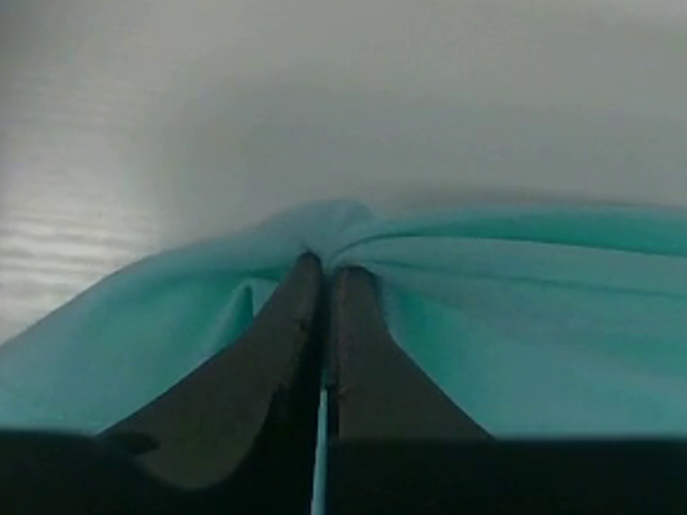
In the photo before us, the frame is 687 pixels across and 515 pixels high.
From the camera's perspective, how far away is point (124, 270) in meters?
0.270

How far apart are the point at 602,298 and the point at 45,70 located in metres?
0.182

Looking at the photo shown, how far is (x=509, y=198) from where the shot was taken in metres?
0.297

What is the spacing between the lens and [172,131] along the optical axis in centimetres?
27.9

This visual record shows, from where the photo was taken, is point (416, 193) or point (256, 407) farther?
point (416, 193)

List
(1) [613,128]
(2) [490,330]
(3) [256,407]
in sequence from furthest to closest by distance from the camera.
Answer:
(1) [613,128], (2) [490,330], (3) [256,407]

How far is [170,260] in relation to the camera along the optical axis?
0.883 feet

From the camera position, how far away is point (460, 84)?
0.293 m

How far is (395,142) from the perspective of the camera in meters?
0.290

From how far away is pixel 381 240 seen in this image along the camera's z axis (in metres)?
0.280

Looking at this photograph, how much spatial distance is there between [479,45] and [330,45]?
1.94 inches

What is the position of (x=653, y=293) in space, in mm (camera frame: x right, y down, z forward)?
(95, 11, 279)

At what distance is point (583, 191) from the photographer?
30.1cm

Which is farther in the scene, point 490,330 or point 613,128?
point 613,128

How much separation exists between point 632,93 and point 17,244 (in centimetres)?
20.3

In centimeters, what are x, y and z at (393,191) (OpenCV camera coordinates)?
(1.6, -2.1, 29.1)

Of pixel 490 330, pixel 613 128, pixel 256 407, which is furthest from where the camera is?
pixel 613 128

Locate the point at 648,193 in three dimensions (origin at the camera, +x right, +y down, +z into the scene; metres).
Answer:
(0.103, -0.022, 0.304)

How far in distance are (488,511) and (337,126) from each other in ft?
0.850

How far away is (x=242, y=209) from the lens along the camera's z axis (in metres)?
0.284

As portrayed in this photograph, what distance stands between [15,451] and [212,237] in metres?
0.249

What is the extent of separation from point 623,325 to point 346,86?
11.3cm

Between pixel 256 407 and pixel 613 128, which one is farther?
pixel 613 128
